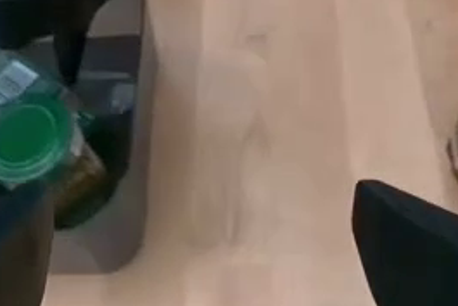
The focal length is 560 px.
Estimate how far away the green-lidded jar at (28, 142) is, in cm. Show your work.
True span ≈ 5.5 cm
Endpoints: (4, 106), (72, 208)
Apparent span = √((72 − 4)² + (208 − 106)²) = 123 px
Depth = focal length × true span / apparent span = 560 × 5.5 / 123 = 25.0 cm
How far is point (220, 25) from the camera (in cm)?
40.4
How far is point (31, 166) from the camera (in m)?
0.24
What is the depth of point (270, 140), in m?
0.34
